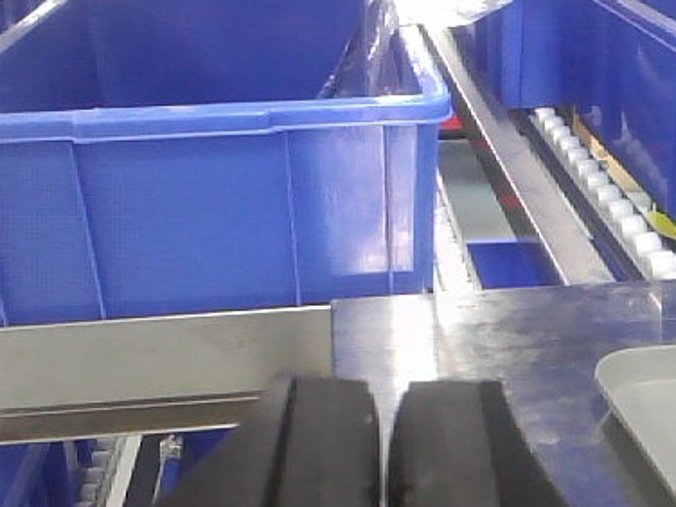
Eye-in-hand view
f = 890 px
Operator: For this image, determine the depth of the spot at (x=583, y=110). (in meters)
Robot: That's 1.003 m.
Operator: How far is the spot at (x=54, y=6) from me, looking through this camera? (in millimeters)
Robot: I'd say 882 mm.
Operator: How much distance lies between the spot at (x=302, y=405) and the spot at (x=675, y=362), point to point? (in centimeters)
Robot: I get 39.4 cm.
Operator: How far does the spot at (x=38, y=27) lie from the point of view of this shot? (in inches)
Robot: Around 32.4 in.
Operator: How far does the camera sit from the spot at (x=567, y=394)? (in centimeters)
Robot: Close to 46.1 cm.
